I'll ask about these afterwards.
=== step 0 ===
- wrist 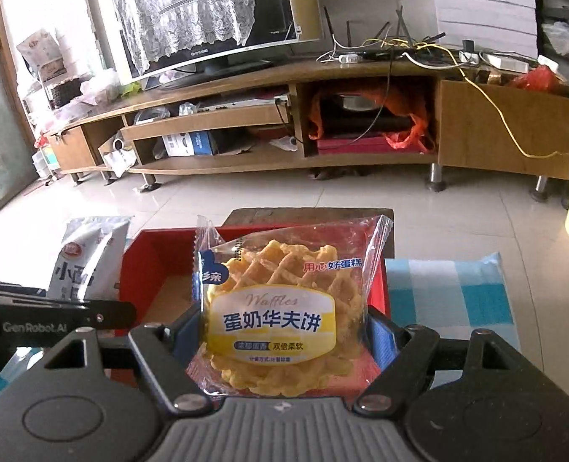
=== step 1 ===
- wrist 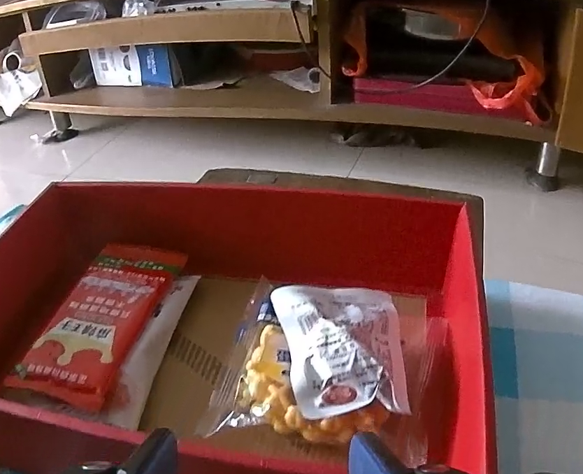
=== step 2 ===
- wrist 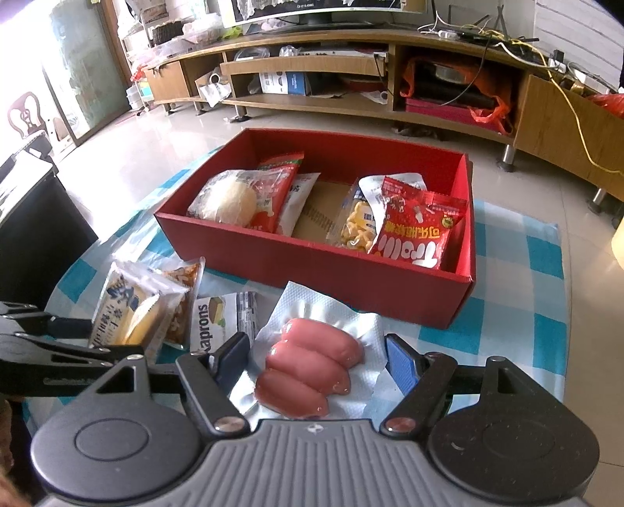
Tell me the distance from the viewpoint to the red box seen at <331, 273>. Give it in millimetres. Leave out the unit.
215

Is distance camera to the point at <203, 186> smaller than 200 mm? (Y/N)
N.

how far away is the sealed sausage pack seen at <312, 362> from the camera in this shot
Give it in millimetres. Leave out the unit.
119

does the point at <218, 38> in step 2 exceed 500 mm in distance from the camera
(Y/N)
Y.

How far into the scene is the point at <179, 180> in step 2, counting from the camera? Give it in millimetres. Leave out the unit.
408

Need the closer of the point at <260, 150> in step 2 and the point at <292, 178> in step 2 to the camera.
point at <292, 178> in step 2

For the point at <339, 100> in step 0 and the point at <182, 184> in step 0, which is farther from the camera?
point at <182, 184> in step 0

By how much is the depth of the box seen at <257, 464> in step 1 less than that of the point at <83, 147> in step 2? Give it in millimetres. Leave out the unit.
1517

